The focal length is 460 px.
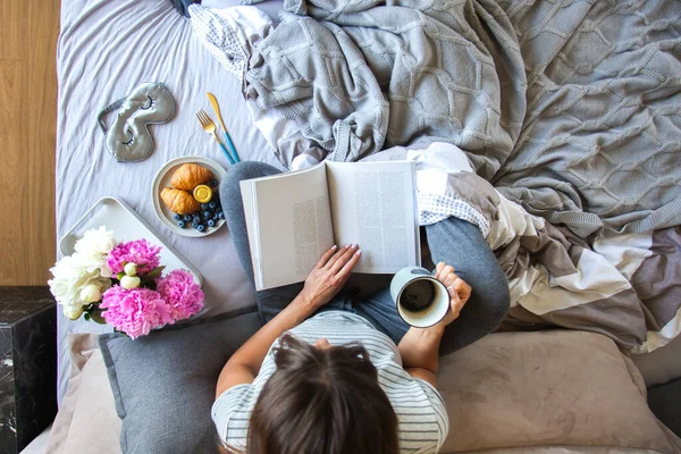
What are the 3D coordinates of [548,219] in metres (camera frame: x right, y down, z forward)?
(0.49, -0.02, 1.09)

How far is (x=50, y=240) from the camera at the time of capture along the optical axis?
4.48ft

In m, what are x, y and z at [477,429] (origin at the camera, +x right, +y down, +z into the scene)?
(0.27, 0.40, 0.90)

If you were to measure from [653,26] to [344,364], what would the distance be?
108 cm

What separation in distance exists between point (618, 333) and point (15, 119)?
1.71 m

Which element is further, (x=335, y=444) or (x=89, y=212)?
(x=89, y=212)

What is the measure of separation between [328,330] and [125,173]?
0.63 m

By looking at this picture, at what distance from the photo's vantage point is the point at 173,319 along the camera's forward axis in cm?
92

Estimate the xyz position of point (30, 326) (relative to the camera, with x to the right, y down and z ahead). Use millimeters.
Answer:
(-725, 232, 1076)

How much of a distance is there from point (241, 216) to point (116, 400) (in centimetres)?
43

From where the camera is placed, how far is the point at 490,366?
97cm

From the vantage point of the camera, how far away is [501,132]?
3.44 feet

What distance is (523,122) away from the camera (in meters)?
1.09

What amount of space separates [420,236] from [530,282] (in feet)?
0.94

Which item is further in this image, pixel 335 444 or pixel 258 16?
pixel 258 16

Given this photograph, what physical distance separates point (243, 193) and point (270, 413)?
0.47 m

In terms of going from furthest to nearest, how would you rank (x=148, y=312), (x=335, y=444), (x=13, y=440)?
(x=13, y=440)
(x=148, y=312)
(x=335, y=444)

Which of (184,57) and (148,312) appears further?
(184,57)

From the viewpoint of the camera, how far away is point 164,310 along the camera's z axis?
0.89 m

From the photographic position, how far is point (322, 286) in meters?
0.96

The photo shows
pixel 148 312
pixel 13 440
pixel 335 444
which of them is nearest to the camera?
pixel 335 444

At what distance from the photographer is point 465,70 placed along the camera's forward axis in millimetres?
1014

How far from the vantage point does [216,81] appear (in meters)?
1.13
